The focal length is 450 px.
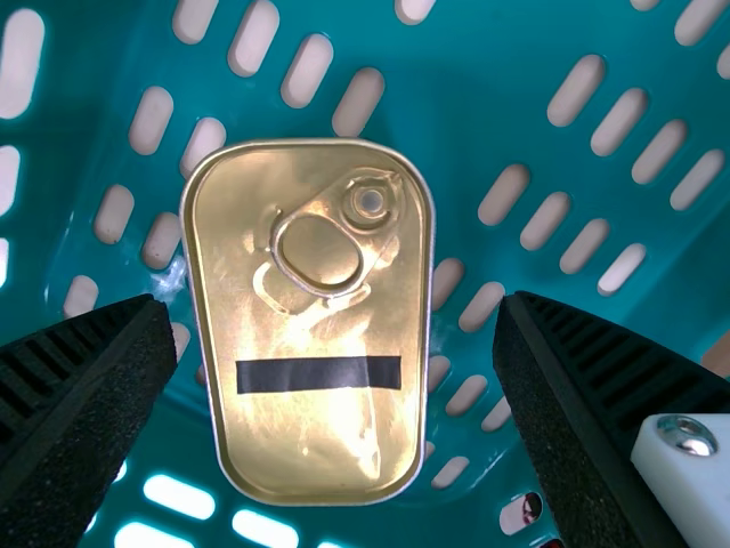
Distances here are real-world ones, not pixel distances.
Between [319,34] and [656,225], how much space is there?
0.129m

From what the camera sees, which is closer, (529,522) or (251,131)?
(251,131)

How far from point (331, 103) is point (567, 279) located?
4.04 inches

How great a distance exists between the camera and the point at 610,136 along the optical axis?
14.3 centimetres

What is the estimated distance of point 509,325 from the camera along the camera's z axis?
11.0 centimetres

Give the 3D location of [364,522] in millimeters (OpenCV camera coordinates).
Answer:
(0, 105, 182)

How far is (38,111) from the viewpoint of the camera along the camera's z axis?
11.3 cm

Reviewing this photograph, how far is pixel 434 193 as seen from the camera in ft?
0.485

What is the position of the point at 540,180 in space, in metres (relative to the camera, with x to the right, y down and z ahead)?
(0.058, -0.029, 0.147)

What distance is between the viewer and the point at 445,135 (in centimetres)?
14.1

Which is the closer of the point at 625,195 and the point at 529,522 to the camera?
the point at 625,195

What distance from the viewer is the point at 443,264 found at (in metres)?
0.157

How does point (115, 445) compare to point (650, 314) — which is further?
point (650, 314)

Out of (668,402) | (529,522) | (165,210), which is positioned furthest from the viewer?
(529,522)

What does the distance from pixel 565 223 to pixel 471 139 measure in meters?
0.044

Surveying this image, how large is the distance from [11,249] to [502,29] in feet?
0.530

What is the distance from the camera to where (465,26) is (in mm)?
130

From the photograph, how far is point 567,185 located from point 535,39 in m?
0.047

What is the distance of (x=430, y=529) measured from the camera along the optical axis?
188mm

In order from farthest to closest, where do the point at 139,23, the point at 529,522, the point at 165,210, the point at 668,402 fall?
the point at 529,522
the point at 165,210
the point at 139,23
the point at 668,402

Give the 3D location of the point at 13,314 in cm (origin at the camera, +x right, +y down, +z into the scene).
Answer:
(-11.6, 1.6, 14.5)

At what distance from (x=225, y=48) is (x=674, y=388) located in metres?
0.139

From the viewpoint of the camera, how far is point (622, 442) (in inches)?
2.68
